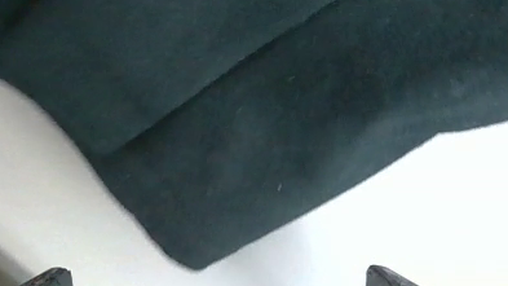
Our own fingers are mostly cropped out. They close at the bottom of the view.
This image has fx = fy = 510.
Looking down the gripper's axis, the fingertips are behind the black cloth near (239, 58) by 5.0cm.
